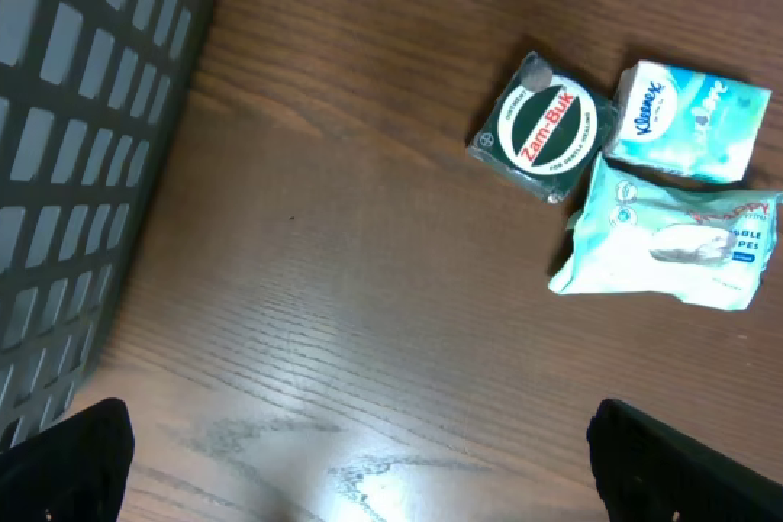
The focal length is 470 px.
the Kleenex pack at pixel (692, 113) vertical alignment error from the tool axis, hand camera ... up 33 mm
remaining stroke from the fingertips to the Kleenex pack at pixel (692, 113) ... 197 mm
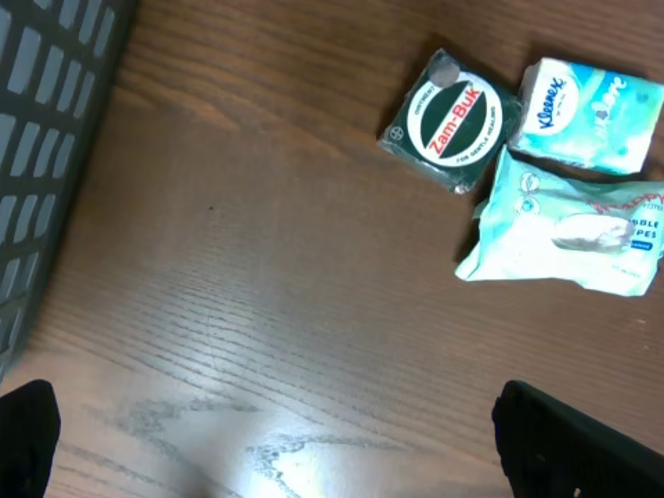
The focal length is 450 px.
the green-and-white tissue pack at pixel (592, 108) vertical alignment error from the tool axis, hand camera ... up 33 mm
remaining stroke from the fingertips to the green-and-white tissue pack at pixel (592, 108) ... 197 mm
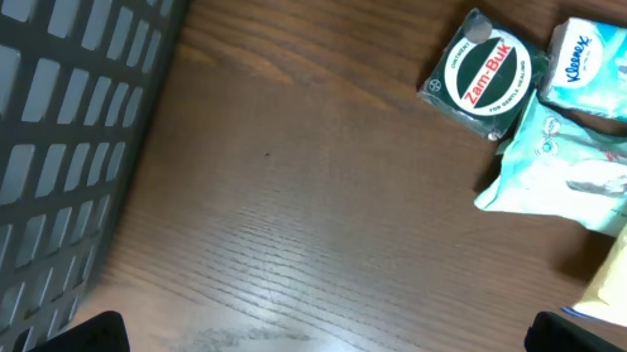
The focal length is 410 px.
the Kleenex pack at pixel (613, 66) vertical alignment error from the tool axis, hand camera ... up 31 mm
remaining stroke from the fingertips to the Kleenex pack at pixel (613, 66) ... 197 mm
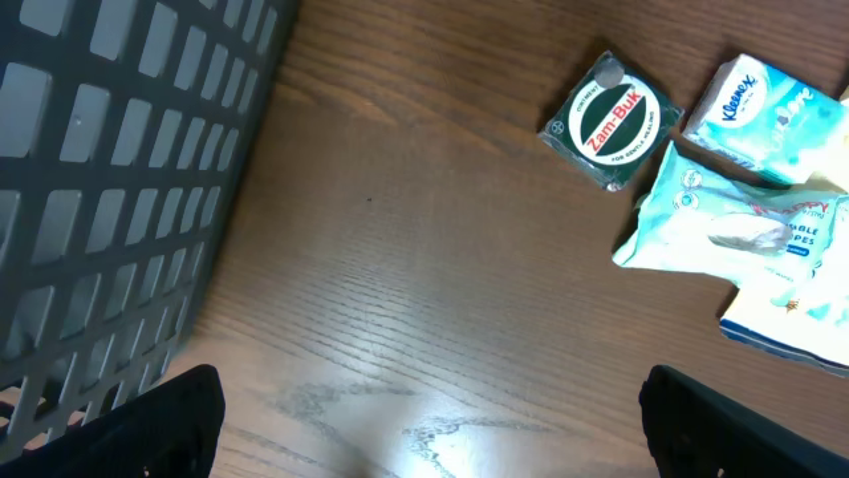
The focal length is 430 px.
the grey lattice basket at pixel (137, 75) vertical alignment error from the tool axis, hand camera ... up 58 mm
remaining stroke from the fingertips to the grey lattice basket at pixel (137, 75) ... 94 mm
